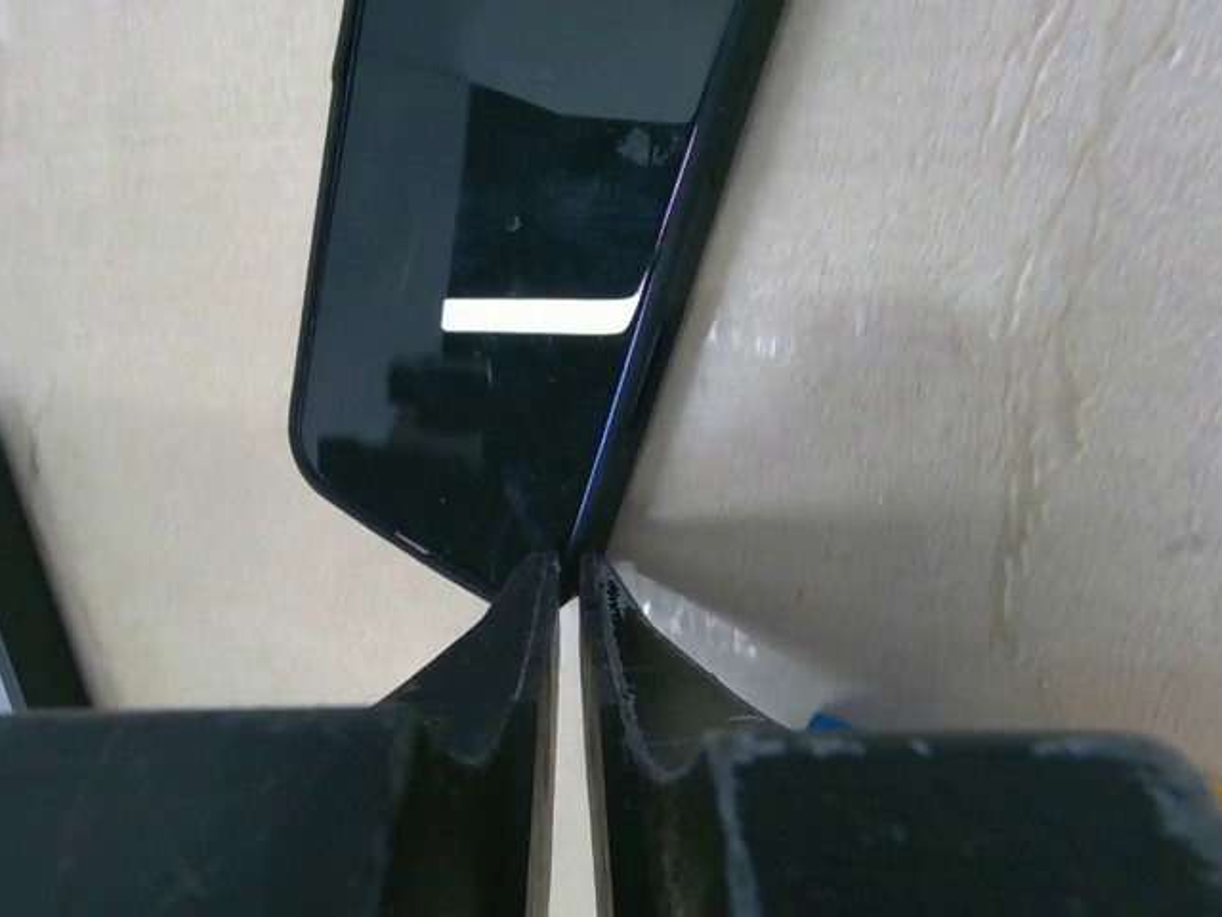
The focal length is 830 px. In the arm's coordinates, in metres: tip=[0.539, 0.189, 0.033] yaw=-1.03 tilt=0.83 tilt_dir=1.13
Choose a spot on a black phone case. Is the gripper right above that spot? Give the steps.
Black phone case: at (653, 325)
Going straight down, the gripper lands at: (608, 594)
Offset right in the image ≈ 0.014 m
Offset up in the image ≈ 0.051 m
Image right, in the arm's axes = (cos(yaw), sin(yaw)) = (cos(-1.03), sin(-1.03)) = (0.515, -0.857)
Image up, in the arm's axes = (-sin(yaw), cos(yaw)) = (0.857, 0.515)
Move = offset right × image right + offset up × image up = 0.014 × (0.515, -0.857) + 0.051 × (0.857, 0.515) = (0.051, 0.014) m
Goal = tip + move = (0.539, 0.189) + (0.051, 0.014) = (0.590, 0.203) m
Length of the move = √(0.051² + 0.014²) = 0.053 m
Lined up (within 0.02 m)? 0.053 ≥ 0.02, so no
